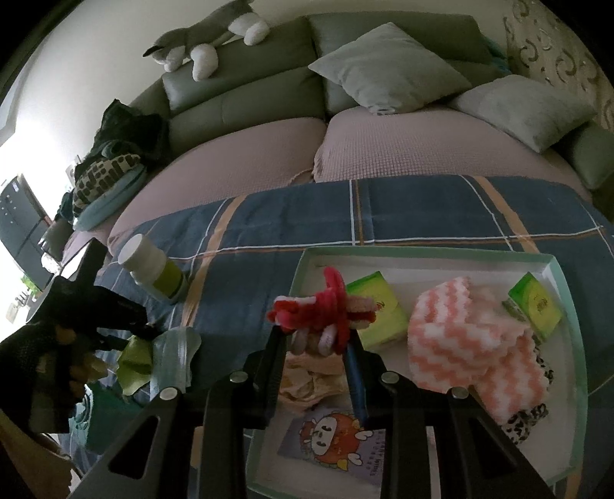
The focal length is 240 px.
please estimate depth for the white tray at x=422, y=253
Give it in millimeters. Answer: about 210mm
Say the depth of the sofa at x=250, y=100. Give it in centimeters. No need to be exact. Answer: about 72cm
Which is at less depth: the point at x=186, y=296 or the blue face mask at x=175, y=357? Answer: the blue face mask at x=175, y=357
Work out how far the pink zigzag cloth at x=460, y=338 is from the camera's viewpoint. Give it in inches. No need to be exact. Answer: about 5in
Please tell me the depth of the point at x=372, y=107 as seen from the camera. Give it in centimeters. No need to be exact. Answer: about 54cm
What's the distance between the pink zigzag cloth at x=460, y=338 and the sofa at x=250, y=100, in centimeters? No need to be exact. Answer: about 98cm
